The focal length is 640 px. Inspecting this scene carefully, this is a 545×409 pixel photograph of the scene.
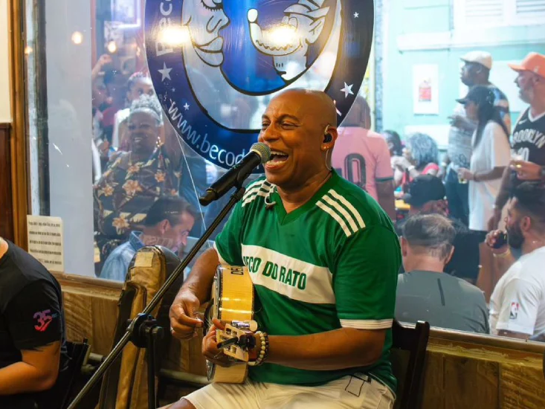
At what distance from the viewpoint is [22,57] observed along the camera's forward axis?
11.4 ft

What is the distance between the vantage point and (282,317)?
2.07 metres

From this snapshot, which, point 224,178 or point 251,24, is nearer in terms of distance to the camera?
point 224,178

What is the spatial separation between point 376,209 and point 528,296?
68 centimetres

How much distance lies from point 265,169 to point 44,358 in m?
1.17

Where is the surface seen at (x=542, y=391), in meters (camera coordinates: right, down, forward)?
(0.92, 0.63, 2.17)

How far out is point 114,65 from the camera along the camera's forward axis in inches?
128

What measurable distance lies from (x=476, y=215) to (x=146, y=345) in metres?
1.28

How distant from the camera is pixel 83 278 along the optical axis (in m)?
3.42

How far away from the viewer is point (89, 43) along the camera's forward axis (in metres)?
3.36

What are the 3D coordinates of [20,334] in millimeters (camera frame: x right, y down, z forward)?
(-951, 490, 2445)

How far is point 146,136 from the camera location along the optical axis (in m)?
3.19

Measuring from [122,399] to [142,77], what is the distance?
1.51 m

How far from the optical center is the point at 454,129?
2380mm

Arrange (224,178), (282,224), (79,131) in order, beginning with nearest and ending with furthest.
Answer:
(224,178), (282,224), (79,131)

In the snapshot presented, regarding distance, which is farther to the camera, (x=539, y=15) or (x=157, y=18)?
(x=157, y=18)

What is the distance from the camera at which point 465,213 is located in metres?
2.39

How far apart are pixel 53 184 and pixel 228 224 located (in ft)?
5.20

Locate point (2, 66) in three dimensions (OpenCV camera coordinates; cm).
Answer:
(-146, -75, 351)

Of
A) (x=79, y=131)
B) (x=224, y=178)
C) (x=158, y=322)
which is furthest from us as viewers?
(x=79, y=131)

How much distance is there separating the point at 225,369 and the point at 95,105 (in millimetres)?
1816

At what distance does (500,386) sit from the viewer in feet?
7.34

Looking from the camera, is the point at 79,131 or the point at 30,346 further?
the point at 79,131
